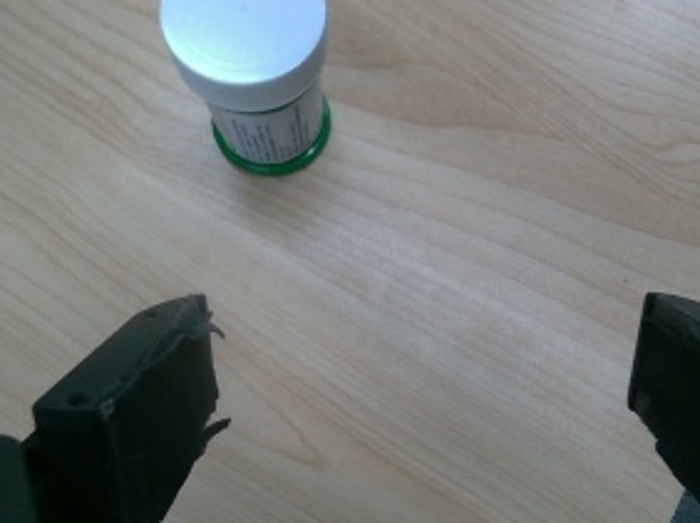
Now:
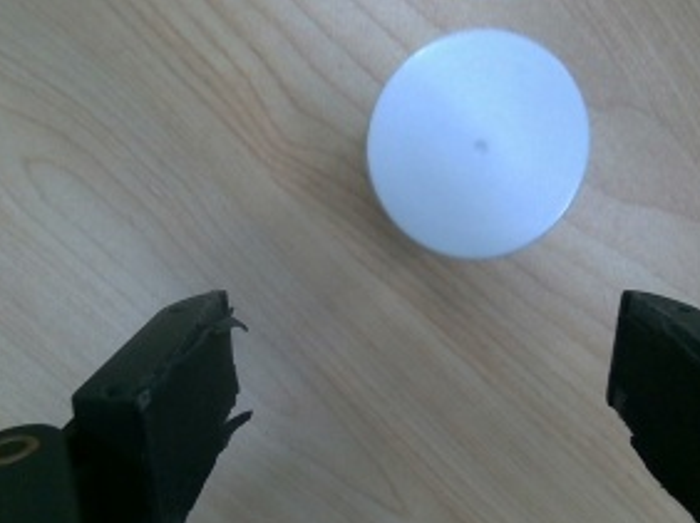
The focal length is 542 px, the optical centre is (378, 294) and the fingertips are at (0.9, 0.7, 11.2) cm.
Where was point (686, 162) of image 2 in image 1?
[467, 89]
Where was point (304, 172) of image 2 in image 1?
[164, 157]
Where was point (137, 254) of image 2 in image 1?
[23, 253]
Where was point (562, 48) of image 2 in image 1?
[345, 35]
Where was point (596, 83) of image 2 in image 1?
[379, 52]
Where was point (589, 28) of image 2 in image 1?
[361, 20]
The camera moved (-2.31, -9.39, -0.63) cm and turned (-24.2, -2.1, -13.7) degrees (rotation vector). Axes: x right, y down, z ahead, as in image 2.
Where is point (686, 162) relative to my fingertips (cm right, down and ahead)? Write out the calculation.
Same point in image 1: (467, 89)
Lens distortion: small
Corrected for the turn = (467, 89) rotated by (24.2, 2.1, 13.7) degrees = (612, -204)
Disparity in y = -204 - 162 = -366 px
Pixels from centre = -204 - 294 = -498 px
Depth = (focal length · move down - pixels from centre · move ahead) / disparity = (542 · (-9.39) - (-498) · (-0.63)) / (-366) = (-5089.38 - 313.74) / (-366) = -5403.12 / (-366) = 14.8 cm
Right of the camera = (x - centre x) · depth / focal length = (686 - 378) · 14.8 / 542 = 8.4 cm
Down from the camera = (y - centre y) · depth / focal length = (162 - 294) · 14.8 / 542 = -3.6 cm
From the fingertips = (right, down, depth) - fingertips = (8.4, -3.6, 14.8) - (0.9, 0.7, 11.2) = (7.5, -4.3, 3.6) cm
If I closed now, would that point be between the fingertips? no
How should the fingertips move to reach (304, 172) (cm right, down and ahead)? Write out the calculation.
Same point in image 1: (164, 157)
Lens distortion: small
Corrected for the turn = (164, 157) rotated by (24.2, 2.1, 13.7) degrees = (214, -191)
Disparity in y = -191 - 172 = -363 px
Pixels from centre = -191 - 294 = -485 px
Depth = (focal length · move down - pixels from centre · move ahead) / disparity = (542 · (-9.39) - (-485) · (-0.63)) / (-363) = (-5089.38 - 305.55) / (-363) = -5394.93 / (-363) = 14.9 cm
Right of the camera = (x - centre x) · depth / focal length = (304 - 378) · 14.9 / 542 = -2.0 cm
Down from the camera = (y - centre y) · depth / focal length = (172 - 294) · 14.9 / 542 = -3.4 cm
From the fingertips = (right, down, depth) - fingertips = (-2.0, -3.4, 14.9) - (0.9, 0.7, 11.2) = (-2.9, -4.1, 3.7) cm
If I closed now, would that point be between the fingertips? no
